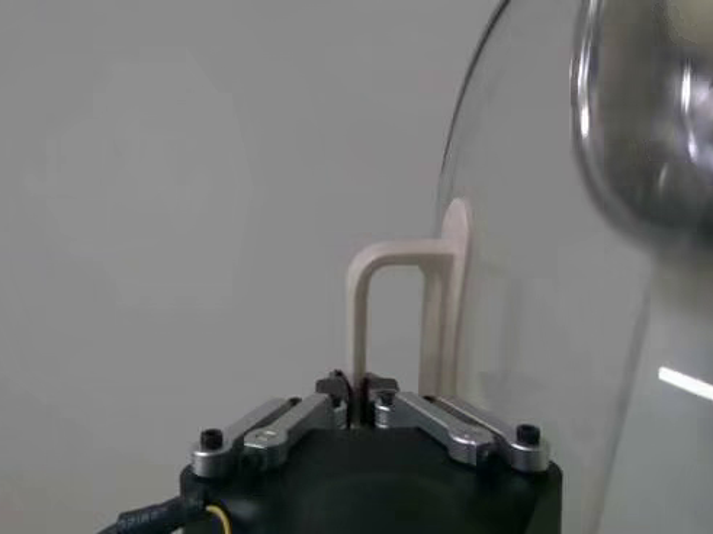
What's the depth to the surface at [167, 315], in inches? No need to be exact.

Somewhere near 22 inches.

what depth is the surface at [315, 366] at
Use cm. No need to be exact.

Around 57 centimetres.

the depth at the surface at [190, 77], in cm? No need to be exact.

51 centimetres.

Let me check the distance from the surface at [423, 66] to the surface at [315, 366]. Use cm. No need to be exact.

About 36 centimetres apart.

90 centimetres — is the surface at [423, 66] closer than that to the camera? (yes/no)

yes

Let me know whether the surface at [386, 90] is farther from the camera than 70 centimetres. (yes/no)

no

